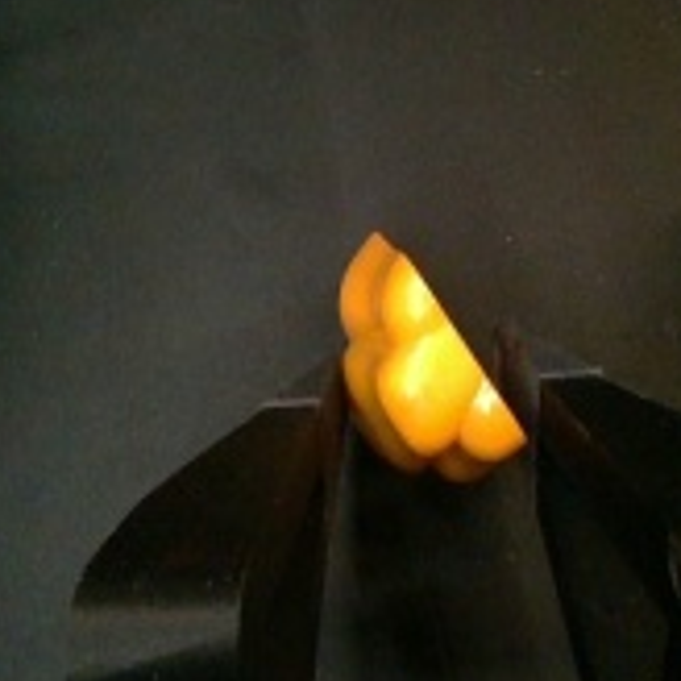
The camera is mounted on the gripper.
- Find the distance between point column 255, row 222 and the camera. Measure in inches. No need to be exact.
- About 7 in
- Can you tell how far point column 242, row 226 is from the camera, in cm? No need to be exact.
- About 18 cm
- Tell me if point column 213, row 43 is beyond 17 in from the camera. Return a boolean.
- False
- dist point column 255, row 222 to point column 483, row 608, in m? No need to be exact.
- About 0.09 m
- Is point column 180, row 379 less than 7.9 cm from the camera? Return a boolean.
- False
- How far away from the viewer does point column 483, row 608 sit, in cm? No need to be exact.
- About 16 cm
